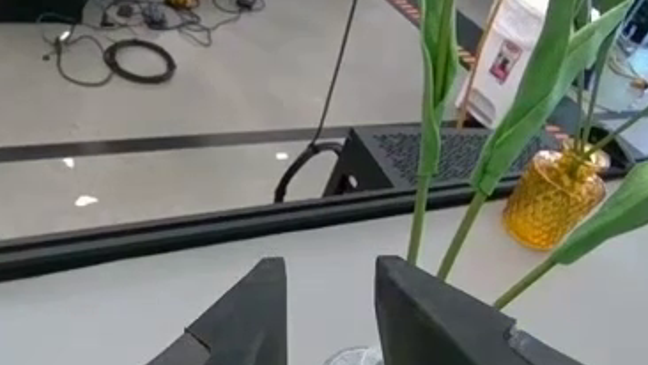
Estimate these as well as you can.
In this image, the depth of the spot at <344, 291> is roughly 44.5 cm.
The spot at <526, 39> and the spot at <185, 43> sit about 140.7 cm from each other.
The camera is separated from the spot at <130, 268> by 38.8 cm.
